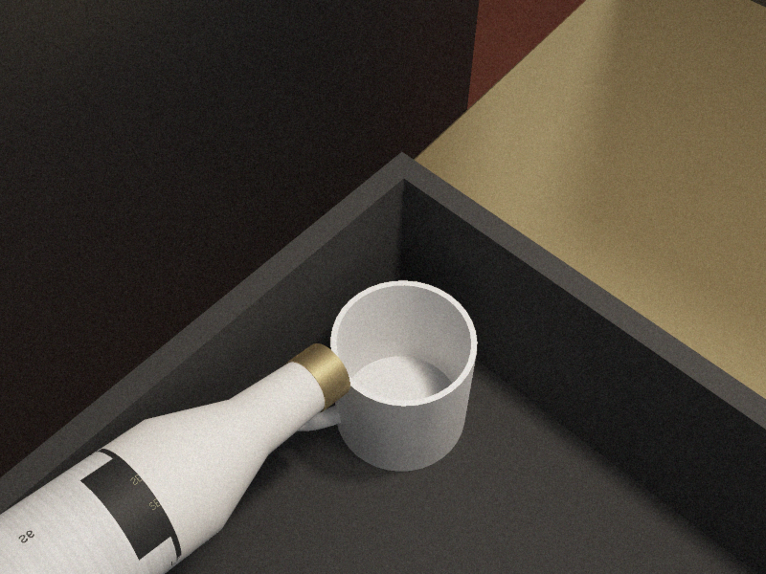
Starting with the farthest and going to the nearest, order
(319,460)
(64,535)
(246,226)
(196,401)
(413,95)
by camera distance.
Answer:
(413,95) > (246,226) > (319,460) > (196,401) > (64,535)

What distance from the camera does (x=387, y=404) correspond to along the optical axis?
0.47m

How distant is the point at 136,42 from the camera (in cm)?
63.3

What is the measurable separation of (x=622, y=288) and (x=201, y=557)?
12.07 inches

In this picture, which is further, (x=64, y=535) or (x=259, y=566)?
(x=259, y=566)

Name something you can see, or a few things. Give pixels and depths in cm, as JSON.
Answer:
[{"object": "mug", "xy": [402, 364], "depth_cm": 57.3}]

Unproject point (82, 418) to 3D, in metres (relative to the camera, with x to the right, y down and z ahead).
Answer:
(-0.133, 0.059, 0.426)

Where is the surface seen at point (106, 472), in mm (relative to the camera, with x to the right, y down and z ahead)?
(-113, 76, 391)

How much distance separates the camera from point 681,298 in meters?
0.61

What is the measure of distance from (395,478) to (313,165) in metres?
0.45

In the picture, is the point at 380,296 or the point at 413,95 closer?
the point at 380,296

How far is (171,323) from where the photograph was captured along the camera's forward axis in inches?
33.97

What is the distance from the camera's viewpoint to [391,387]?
0.56 m

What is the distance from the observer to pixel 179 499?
394 millimetres

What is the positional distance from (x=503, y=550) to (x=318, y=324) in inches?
6.21

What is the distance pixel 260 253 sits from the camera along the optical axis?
3.030 feet

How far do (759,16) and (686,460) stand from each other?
438mm

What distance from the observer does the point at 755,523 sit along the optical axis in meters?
0.48
